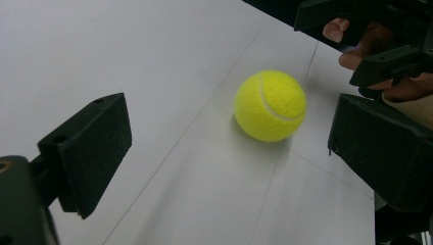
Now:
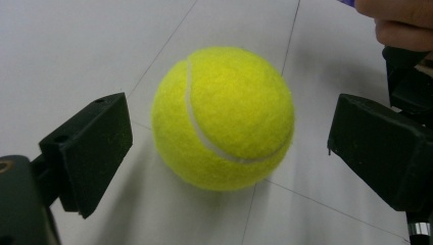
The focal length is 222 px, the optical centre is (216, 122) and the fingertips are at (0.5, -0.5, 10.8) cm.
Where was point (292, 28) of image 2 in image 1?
[309, 67]
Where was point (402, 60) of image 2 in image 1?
[370, 94]
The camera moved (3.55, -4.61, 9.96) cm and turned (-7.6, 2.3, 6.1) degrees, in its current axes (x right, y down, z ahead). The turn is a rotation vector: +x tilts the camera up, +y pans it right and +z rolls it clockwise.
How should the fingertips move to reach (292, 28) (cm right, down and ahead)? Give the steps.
Same point in image 1: (309, 67)
Lens distortion: small
Corrected for the turn = (309, 67) rotated by (7.6, -2.3, -6.1) degrees = (295, 26)
Parallax in x = 295 - 292 = 3 px, too small to triangulate
Depth ≈ 22.0 cm
Right of the camera = (x - centre x) * depth / focal length = (292 - 216) * 22.0 / 222 = 7.5 cm
Down from the camera = (y - centre y) * depth / focal length = (28 - 122) * 22.0 / 222 = -9.3 cm
From the fingertips = (right, down, depth) - fingertips = (7.5, -9.3, 22.0) - (0.5, -0.5, 10.8) = (7.0, -8.8, 11.2) cm
If I closed now, would that point be between the fingertips? no
